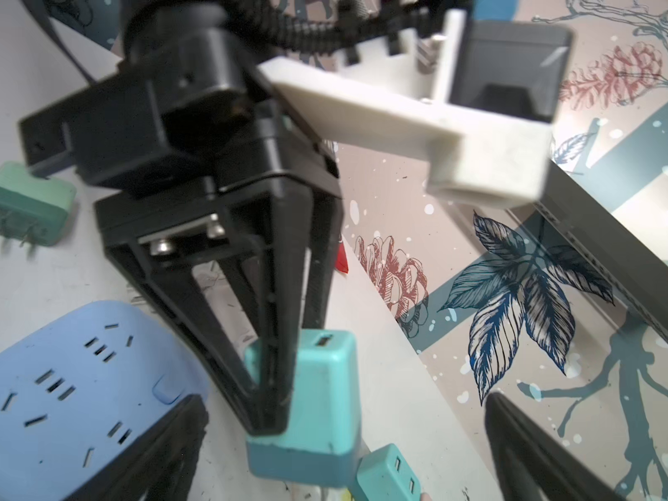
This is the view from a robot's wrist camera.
What two moves in the plane normal to the approach direction would put the TCP in line with the teal plug at 21,207?
=> Left by 20.9 centimetres and up by 2.6 centimetres
Give the along-axis distance from the fingertip plane to the teal plug at 21,207.
=> Around 11.5 centimetres
I need to know whether the blue socket block at 313,454 is less than 5 centimetres from the hand's fingertips.
=> Yes
